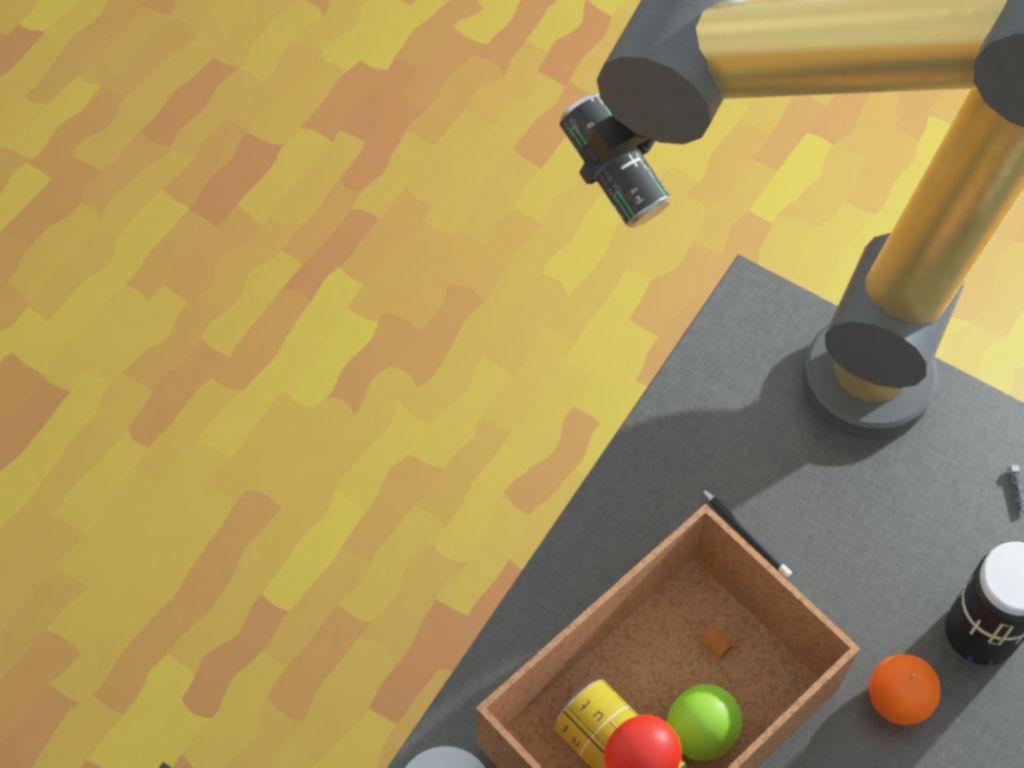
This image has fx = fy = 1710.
measured depth of the can at pixel (624, 170): 1.70 m
measured depth of the pen at pixel (748, 535): 1.76 m
measured depth of the bolt at pixel (1017, 485): 1.79 m
measured depth of the cap at pixel (716, 643): 1.69 m
measured depth of point (604, 130): 1.61 m
measured depth of point (856, 652): 1.58 m
point (842, 98) distance from lens: 2.92 m
measured depth of point (741, 668): 1.70 m
